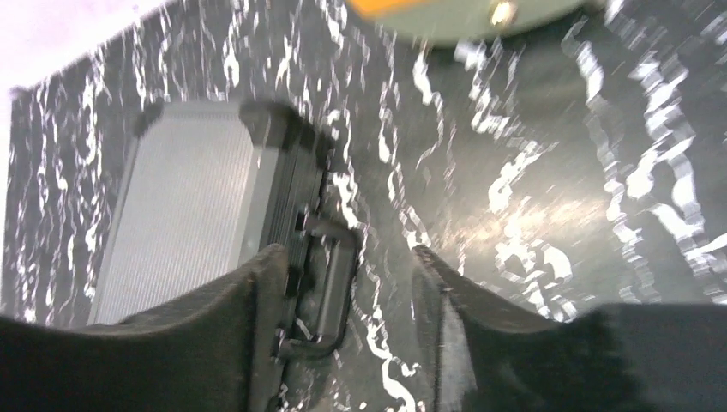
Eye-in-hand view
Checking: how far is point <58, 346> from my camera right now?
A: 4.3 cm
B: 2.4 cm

A

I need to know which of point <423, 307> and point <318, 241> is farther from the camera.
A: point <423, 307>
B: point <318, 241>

B

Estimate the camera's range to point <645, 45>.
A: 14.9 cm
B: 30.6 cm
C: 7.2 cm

B

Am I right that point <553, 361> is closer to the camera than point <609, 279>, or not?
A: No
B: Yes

B

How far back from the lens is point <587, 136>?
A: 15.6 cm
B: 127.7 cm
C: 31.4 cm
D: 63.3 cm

C

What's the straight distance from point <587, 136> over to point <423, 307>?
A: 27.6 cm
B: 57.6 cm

A

